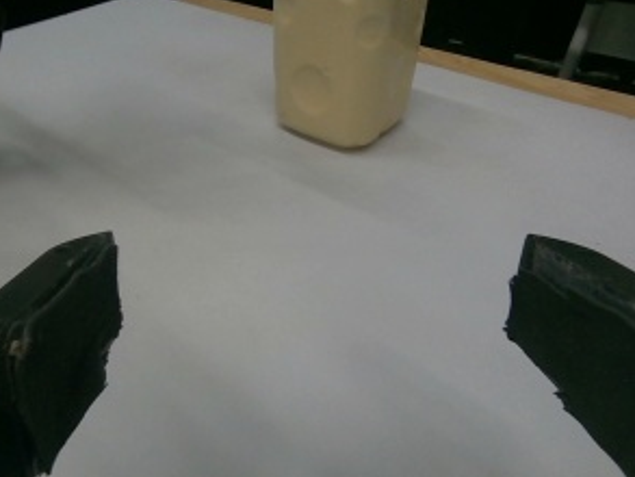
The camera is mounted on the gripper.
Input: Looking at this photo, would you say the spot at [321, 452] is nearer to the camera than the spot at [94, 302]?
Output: no
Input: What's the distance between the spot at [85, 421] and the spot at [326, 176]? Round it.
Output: 8 inches
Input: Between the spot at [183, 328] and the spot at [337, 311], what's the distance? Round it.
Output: 3 inches
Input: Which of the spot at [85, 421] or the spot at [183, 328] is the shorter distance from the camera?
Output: the spot at [85, 421]
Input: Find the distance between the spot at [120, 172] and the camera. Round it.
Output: 12 inches
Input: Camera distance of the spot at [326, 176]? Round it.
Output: 12 inches
